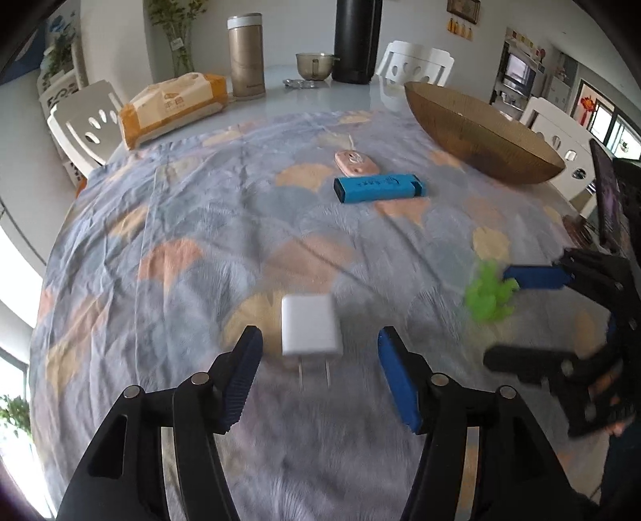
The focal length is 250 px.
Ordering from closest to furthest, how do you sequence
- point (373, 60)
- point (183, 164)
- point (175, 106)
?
1. point (183, 164)
2. point (175, 106)
3. point (373, 60)

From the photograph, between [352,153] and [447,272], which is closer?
[447,272]

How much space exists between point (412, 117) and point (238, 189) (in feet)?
1.137

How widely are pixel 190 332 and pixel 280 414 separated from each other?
6.8 cm

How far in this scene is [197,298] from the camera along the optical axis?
13.7 centimetres

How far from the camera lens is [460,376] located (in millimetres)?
114

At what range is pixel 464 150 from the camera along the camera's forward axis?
0.220 m

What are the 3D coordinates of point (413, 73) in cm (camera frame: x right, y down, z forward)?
(35.5, -71.7, 64.6)

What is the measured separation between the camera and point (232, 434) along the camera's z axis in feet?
0.306

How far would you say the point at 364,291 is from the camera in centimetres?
14.7

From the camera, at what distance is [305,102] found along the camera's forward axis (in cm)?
37.9

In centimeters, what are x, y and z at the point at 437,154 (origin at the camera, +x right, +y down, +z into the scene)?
(15.6, -14.7, 27.0)

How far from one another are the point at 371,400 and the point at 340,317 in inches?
1.95

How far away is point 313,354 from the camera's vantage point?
10.3 centimetres

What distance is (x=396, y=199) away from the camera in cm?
20.3

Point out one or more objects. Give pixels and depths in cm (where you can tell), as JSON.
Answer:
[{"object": "white plug charger", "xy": [310, 325], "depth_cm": 10.9}, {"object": "wide brown ribbed bowl", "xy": [480, 132], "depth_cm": 18.1}, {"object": "tissue pack", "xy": [172, 106], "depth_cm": 28.5}, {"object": "small glass bowl", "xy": [315, 66]}, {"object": "black bottle", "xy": [356, 40]}, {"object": "gold flask", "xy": [245, 55]}]

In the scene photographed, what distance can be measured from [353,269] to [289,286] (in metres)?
0.042

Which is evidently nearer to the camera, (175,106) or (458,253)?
(458,253)
